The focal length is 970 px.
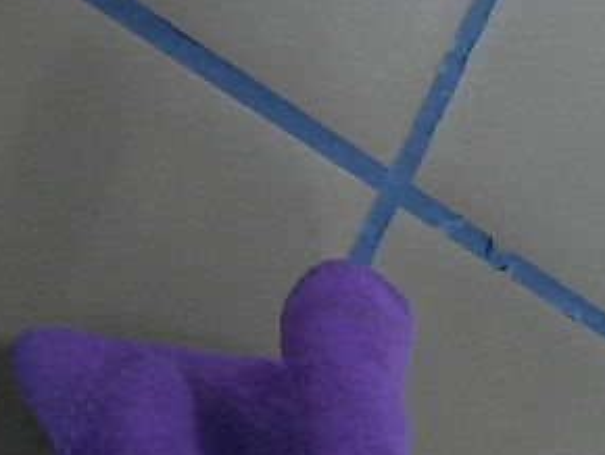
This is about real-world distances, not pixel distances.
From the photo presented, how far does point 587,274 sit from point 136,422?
242mm

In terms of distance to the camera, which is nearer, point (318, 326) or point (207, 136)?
point (318, 326)

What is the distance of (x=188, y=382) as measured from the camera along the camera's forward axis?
25.1 centimetres

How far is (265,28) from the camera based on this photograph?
13.66 inches

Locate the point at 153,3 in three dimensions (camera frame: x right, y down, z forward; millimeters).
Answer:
(-50, -76, 331)

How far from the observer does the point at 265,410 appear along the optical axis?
10.03 inches

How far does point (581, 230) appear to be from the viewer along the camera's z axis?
40.2 centimetres

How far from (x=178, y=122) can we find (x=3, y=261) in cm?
7.4

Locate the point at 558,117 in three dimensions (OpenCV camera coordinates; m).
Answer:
(0.105, -0.045, 0.396)

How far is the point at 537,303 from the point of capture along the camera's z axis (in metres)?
0.394

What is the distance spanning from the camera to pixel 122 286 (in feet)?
1.080

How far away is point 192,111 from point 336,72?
0.057m

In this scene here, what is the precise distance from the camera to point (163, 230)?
0.334 meters

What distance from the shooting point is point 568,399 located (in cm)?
40.1

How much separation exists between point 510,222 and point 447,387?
7.1cm

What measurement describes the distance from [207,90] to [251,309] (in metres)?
0.079

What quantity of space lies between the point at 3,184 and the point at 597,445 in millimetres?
263

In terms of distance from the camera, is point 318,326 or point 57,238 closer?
point 318,326

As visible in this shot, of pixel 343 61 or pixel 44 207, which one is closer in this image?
pixel 44 207

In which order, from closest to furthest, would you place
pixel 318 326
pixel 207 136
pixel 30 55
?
pixel 318 326, pixel 30 55, pixel 207 136

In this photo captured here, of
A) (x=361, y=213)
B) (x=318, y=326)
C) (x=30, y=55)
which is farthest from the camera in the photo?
(x=361, y=213)

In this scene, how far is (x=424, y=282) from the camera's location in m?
0.374

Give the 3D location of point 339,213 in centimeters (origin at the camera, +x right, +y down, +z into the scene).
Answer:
(1.4, -0.5, 35.9)
